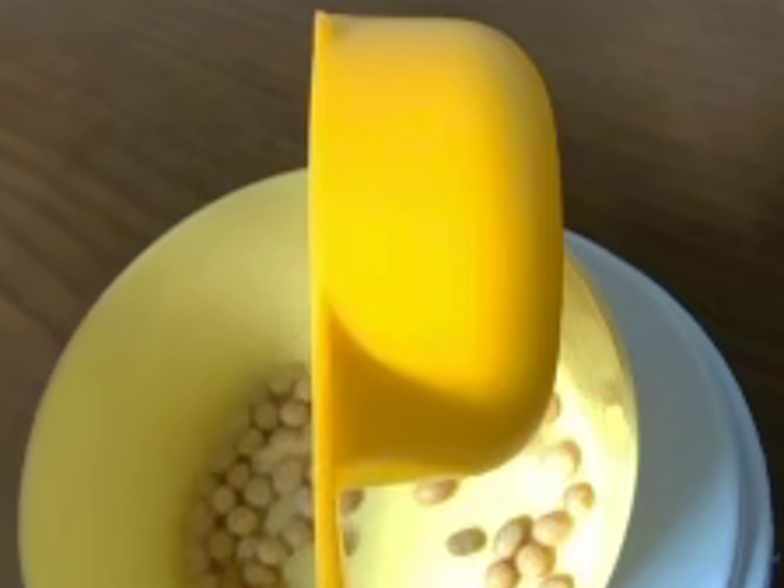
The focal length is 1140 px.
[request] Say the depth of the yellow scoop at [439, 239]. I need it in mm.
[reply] The yellow scoop at [439, 239] sits about 124 millimeters away.
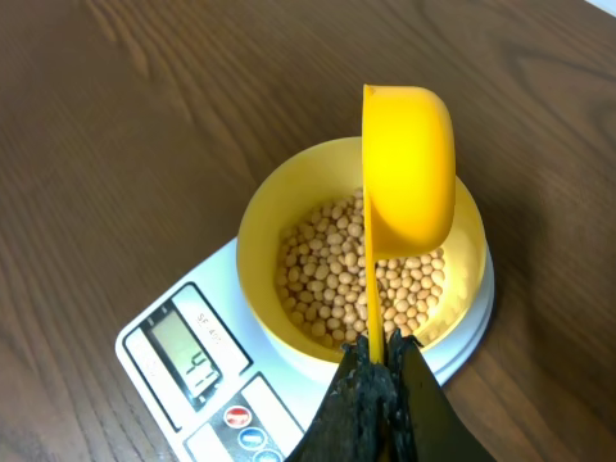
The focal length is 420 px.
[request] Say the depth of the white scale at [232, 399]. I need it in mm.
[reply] The white scale at [232, 399] sits about 230 millimeters away.
